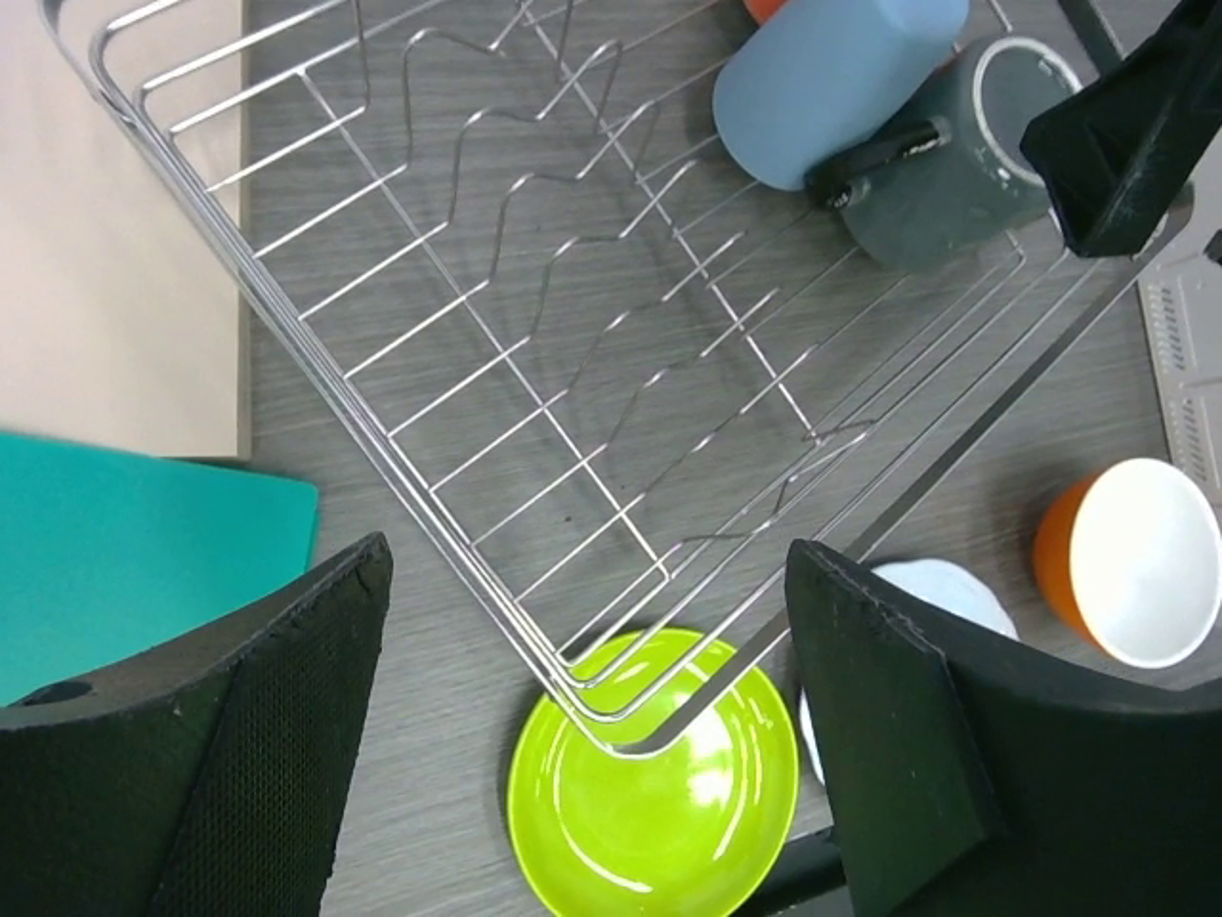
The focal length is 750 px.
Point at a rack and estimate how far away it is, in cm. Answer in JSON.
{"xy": [642, 362], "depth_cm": 39.5}
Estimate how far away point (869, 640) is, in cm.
10.5
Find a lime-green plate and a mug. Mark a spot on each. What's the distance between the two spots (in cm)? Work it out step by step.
Lime-green plate: pixel (673, 831), depth: about 37.6 cm
Mug: pixel (940, 182), depth: about 34.4 cm
Difference across the image: about 33.8 cm
Depth difference = 37.6 - 34.4 = 3.2 cm
Straight-line distance = sqrt(difference across the image^2 + depth difference^2) = sqrt(33.8^2 + 3.2^2) = 34.0 cm
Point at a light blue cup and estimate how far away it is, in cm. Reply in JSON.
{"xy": [829, 67], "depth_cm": 31.5}
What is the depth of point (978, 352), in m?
0.461
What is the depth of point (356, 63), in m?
0.359
